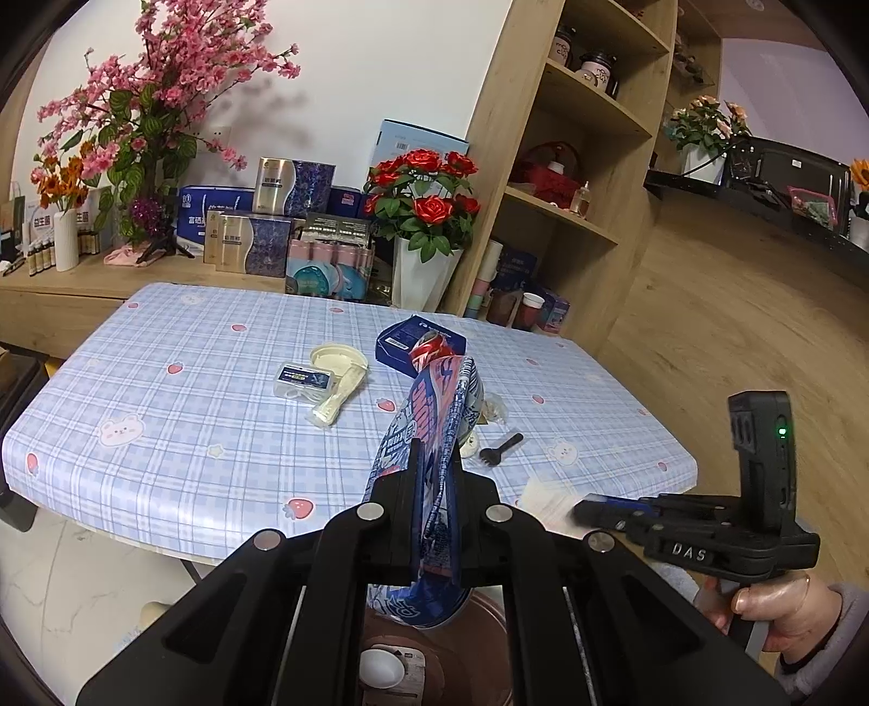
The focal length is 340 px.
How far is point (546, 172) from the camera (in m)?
0.886
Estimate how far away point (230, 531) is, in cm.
23.8
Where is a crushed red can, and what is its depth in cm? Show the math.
Position in the image: (433, 346)
Endpoints: (410, 358), (446, 340)
Size in the image = √((446 - 410)² + (358 - 340)²) = 40 px
True size ≈ 6.0 cm
Distance from the camera = focal length · true size / size in the image = 340 · 6.0 / 40 = 51.0 cm
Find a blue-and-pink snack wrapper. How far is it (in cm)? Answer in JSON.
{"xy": [441, 597], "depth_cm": 8.6}
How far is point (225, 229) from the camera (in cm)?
73.3
